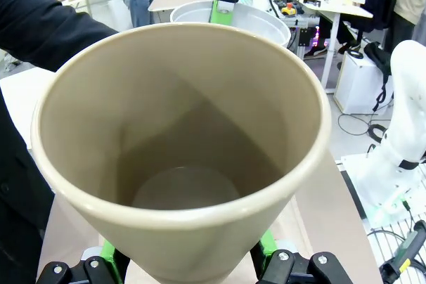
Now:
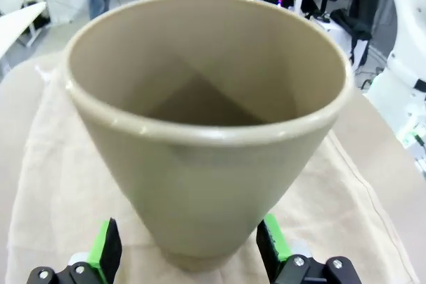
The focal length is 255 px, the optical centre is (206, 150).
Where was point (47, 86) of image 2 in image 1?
hidden
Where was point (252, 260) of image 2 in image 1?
out of view
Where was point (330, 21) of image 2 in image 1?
[364, 56]
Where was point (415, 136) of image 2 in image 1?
[403, 201]
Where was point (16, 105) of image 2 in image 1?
hidden
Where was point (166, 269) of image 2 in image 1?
out of view
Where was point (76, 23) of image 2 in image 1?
hidden
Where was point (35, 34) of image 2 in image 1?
hidden
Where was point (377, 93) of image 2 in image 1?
[371, 164]
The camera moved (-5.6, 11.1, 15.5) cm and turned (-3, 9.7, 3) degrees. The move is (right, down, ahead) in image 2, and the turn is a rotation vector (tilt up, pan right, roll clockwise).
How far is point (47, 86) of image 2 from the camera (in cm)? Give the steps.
Same point in image 1: hidden, so can't triangulate
Depth by eye: about 32.7 cm
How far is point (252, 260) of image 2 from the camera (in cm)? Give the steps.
Same point in image 1: out of view, so can't triangulate
Depth by eye: about 18.5 cm
